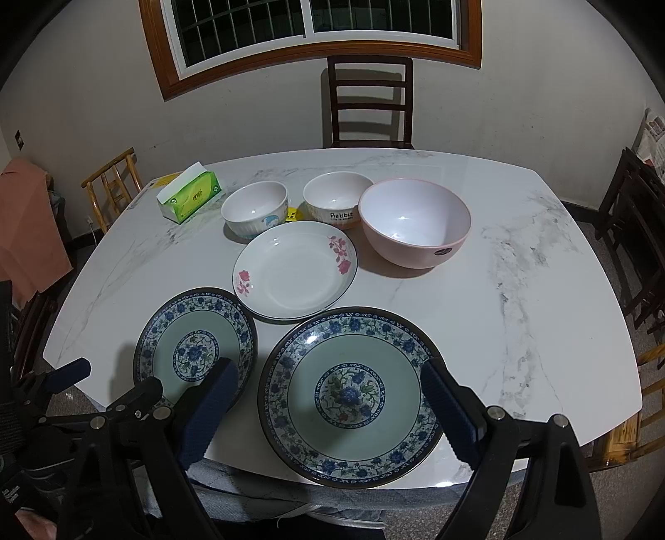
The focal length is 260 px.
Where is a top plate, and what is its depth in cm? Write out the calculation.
Pixel: (296, 268)
Endpoints: (239, 298), (351, 242)
Size in the image = sqrt((351 - 239)**2 + (298 - 242)**2) = 125 px
Actual size ~ 17.0 cm
Depth = focal length * actual size / size in the image = 260 * 17.0 / 125 = 35.4 cm
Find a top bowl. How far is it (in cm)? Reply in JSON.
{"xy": [416, 224], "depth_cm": 37.5}
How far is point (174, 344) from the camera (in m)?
0.302
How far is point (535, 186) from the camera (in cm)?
46.9
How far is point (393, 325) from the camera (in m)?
0.277
